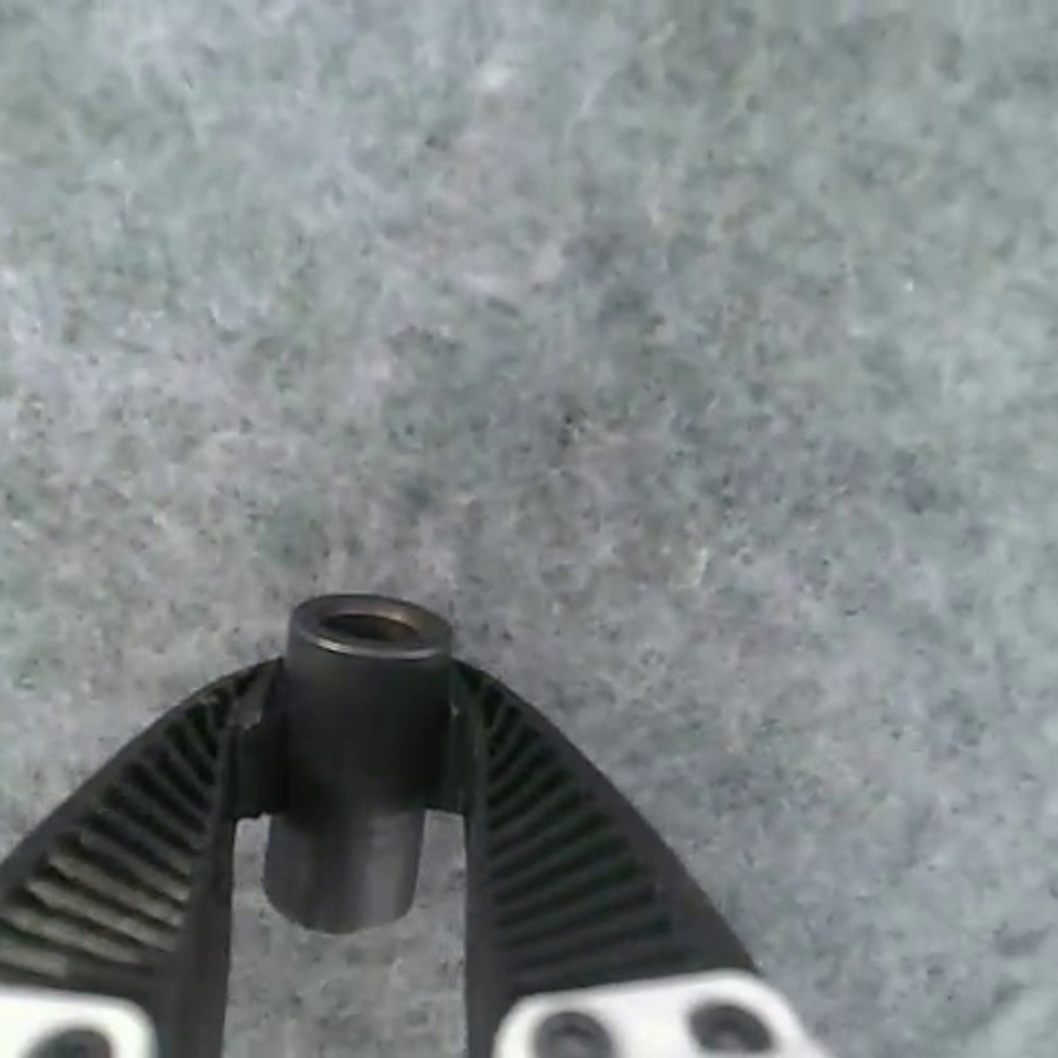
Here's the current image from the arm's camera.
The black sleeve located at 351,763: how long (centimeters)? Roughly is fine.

The true length of the black sleeve located at 351,763, not its pixel size, is 4 centimeters.

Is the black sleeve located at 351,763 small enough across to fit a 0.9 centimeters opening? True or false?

False.

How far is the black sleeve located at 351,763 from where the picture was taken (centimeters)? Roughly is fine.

The depth of the black sleeve located at 351,763 is 11 centimeters.

